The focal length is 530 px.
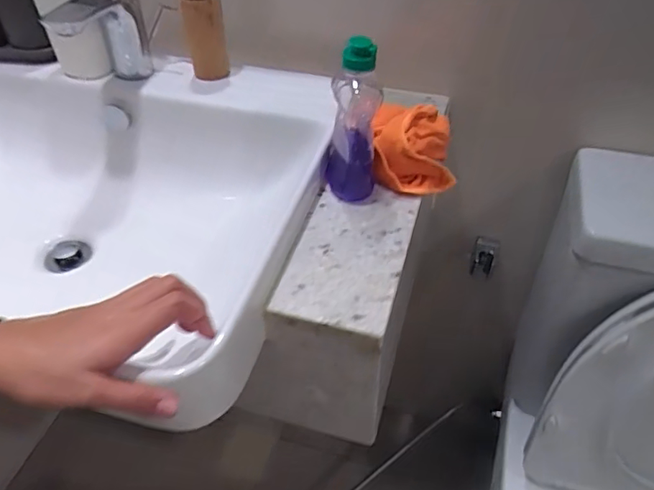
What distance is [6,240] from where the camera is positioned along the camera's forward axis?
720mm

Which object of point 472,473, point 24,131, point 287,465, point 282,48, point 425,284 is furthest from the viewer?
point 287,465

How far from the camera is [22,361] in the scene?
13.85 inches

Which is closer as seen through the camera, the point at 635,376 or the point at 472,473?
the point at 635,376

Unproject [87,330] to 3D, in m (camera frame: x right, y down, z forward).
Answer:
(-0.167, 0.059, 0.373)

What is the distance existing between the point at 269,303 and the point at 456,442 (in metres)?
0.86

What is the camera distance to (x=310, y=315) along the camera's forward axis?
1.517 feet

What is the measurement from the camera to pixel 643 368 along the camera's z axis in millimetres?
628

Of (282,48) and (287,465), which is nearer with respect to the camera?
(282,48)

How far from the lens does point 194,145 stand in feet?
2.19

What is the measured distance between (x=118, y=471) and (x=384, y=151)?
3.212ft

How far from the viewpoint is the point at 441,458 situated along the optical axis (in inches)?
45.31

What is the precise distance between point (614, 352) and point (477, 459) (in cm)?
60.4

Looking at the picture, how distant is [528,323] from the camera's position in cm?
86.4

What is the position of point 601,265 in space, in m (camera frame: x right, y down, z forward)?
(0.329, 0.025, 0.641)

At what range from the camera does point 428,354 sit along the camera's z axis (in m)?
1.15

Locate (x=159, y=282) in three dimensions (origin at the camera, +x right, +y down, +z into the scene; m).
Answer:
(-0.130, 0.029, 0.414)

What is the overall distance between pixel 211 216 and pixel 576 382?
0.50 metres

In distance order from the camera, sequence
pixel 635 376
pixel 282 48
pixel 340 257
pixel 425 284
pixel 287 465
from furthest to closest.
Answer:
pixel 287 465 → pixel 425 284 → pixel 282 48 → pixel 635 376 → pixel 340 257

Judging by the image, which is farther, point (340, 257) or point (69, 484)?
point (69, 484)

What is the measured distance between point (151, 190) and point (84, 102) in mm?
144

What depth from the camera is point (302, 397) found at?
55.1 cm

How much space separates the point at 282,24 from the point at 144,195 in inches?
12.47
